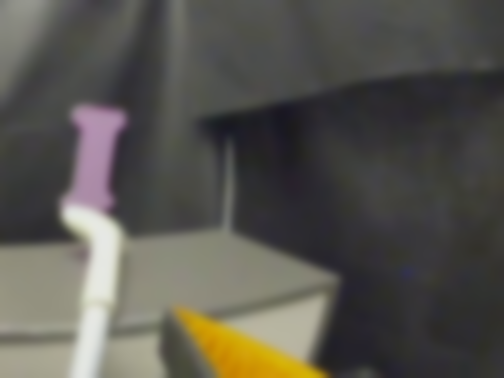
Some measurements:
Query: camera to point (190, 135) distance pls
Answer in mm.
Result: 895 mm.
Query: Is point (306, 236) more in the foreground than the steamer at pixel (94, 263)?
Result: No.
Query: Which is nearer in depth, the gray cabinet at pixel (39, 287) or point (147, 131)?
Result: The gray cabinet at pixel (39, 287).
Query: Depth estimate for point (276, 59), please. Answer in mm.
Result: 632 mm.
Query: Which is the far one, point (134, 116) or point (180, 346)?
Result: Point (134, 116).
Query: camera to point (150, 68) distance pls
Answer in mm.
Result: 849 mm.
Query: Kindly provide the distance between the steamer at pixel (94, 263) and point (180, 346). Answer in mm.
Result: 235 mm.
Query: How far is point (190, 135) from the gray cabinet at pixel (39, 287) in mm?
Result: 628 mm.
